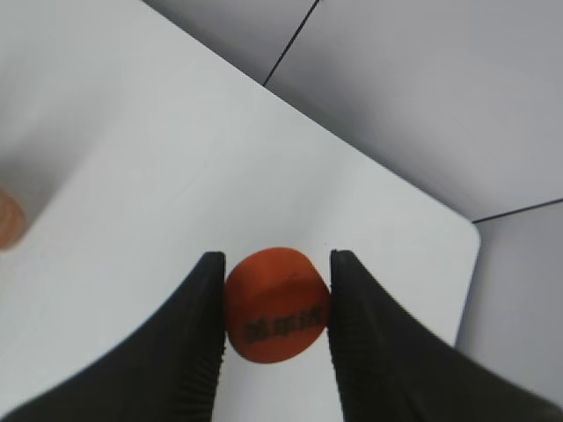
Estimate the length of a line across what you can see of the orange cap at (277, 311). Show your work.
Actual span ≈ 3.0 cm
Endpoints: (277, 247), (277, 362)
Span in pixels = 362 - 247 = 115 px
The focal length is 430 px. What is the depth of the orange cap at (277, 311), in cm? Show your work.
Depth = focal length * actual span / span in pixels = 430 * 3.0 / 115 = 11.2 cm
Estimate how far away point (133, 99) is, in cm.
50.5
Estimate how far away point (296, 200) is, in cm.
54.1
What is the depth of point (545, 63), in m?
0.47
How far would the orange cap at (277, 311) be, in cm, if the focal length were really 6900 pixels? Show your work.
Depth = focal length * actual span / span in pixels = 6900 * 3.0 / 115 = 180.0 cm
